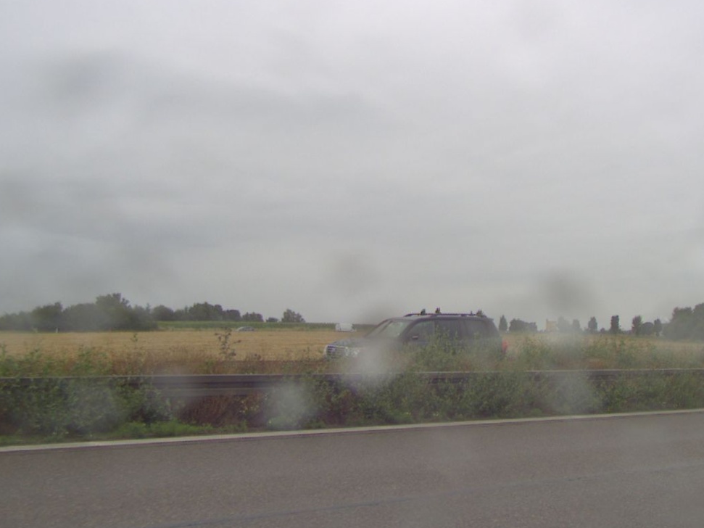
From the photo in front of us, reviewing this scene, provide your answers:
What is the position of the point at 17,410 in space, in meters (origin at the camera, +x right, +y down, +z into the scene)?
(-4.43, 1.87, 9.38)

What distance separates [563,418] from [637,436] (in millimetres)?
2111

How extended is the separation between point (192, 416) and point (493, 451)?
434 cm

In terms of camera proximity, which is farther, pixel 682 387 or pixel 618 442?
pixel 682 387

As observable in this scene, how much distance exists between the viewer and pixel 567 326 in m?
15.1

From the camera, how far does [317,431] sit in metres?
9.87

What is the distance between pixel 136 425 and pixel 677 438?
286 inches

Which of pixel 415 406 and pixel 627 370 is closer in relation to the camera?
pixel 415 406

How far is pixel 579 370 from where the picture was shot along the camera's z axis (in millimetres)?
13467

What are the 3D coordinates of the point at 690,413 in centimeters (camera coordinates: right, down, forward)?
(611, 258, 1263)

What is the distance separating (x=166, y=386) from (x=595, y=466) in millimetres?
5675

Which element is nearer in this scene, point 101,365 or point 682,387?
point 101,365

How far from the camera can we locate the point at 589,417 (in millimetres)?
11423

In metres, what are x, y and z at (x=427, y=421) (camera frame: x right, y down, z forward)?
(1.19, 2.38, 11.10)

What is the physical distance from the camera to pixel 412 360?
11.8m

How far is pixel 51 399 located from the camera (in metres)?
9.01

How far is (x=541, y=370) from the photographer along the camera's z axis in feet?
42.8

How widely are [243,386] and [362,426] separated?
1877mm

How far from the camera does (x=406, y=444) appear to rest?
8.54 meters

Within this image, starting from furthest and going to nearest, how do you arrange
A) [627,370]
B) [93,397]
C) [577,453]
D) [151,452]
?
1. [627,370]
2. [93,397]
3. [577,453]
4. [151,452]

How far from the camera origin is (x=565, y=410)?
41.1ft

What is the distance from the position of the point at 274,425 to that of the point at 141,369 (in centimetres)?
212

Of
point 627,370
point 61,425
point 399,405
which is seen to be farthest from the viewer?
point 627,370
